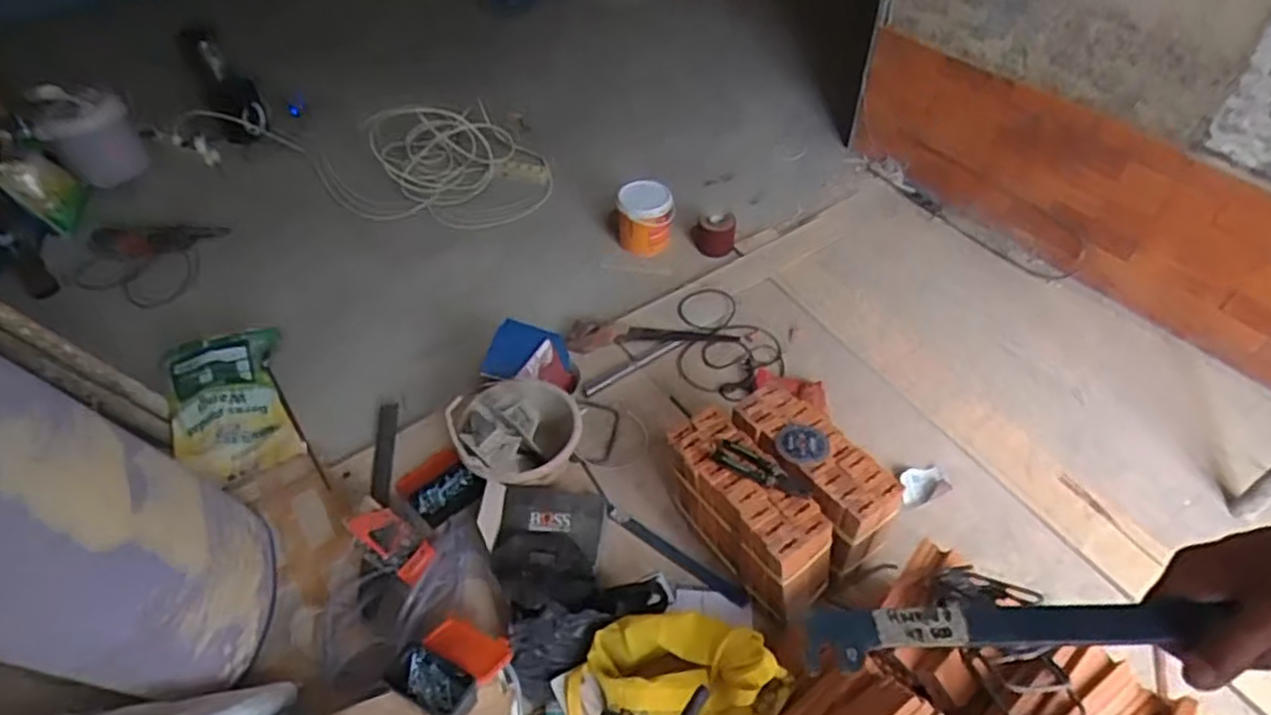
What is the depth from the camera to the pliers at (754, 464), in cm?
135.0
